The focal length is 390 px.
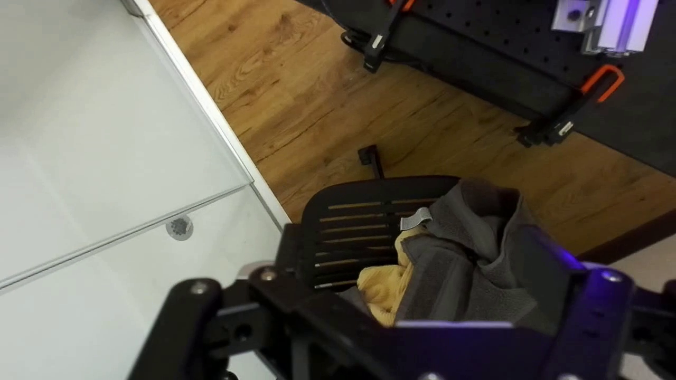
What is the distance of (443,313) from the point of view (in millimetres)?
653

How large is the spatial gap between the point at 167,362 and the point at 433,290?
63.8 cm

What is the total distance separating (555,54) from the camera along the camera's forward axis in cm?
46.6

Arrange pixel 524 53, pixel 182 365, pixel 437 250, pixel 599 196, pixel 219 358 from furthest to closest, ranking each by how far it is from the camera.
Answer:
pixel 599 196 > pixel 437 250 > pixel 524 53 > pixel 219 358 > pixel 182 365

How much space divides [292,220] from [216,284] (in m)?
1.289

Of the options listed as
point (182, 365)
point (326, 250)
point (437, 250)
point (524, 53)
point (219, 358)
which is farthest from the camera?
point (326, 250)

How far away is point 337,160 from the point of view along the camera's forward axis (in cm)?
131.5

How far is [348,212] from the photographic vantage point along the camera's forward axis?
83.3 centimetres

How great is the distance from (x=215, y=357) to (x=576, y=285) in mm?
110

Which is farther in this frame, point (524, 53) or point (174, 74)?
point (174, 74)

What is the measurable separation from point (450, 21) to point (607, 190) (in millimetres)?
978

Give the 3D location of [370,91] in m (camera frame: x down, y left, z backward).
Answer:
(-0.328, -0.101, -1.252)

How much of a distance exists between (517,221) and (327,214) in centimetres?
37.4

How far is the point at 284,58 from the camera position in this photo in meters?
1.284

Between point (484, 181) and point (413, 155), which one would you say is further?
point (413, 155)

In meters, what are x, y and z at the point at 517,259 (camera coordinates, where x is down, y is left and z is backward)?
(0.027, -0.073, -0.158)

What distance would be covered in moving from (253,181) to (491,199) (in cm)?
88.5

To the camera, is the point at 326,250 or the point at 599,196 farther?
the point at 599,196

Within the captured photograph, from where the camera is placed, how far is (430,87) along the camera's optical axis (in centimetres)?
121.6

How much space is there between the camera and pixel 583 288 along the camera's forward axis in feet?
0.348

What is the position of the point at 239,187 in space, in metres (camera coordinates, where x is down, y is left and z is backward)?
(-0.017, 0.356, -1.383)

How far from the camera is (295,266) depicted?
0.425ft

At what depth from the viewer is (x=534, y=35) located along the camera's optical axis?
0.466 m
